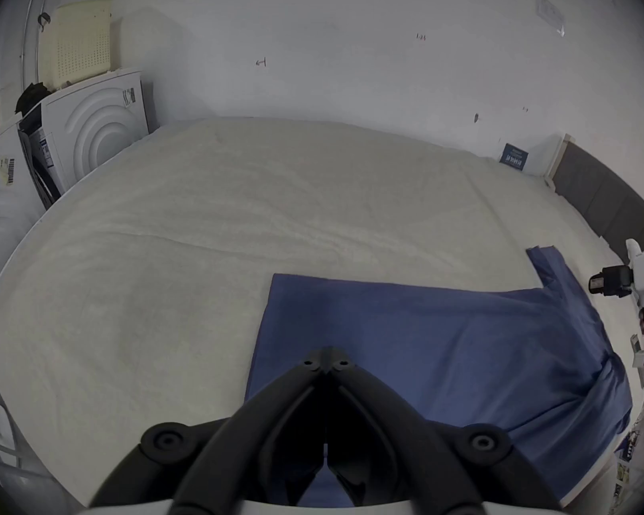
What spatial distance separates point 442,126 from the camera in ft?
2.658

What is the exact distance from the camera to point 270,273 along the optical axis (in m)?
0.258

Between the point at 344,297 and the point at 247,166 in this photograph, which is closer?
the point at 344,297

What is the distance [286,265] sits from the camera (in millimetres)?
268

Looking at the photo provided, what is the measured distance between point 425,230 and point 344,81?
787 mm

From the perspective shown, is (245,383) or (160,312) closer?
(245,383)

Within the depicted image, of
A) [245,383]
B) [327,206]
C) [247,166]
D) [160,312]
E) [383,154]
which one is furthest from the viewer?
[383,154]

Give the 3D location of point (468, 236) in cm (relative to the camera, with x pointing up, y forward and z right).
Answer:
(3.5, 34.5, 25.6)

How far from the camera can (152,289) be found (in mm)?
222

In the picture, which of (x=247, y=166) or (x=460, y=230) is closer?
(x=460, y=230)

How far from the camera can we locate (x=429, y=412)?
164mm

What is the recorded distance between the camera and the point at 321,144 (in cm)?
57.9

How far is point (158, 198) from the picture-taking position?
1.117 ft

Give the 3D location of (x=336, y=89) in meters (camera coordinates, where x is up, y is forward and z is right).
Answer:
(0.694, 0.766, 0.059)

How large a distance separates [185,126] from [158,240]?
0.723 meters

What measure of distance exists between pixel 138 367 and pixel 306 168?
1.451 feet

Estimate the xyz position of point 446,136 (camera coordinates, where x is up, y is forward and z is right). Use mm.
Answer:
(549, 835, 568)

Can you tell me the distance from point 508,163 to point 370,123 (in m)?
0.763

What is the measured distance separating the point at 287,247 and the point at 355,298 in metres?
0.109

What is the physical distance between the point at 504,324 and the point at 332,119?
954 millimetres

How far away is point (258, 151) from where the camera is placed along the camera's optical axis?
1.639ft

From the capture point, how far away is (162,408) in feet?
0.465

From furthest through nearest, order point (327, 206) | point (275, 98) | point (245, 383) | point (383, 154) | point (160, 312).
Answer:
1. point (275, 98)
2. point (383, 154)
3. point (327, 206)
4. point (160, 312)
5. point (245, 383)
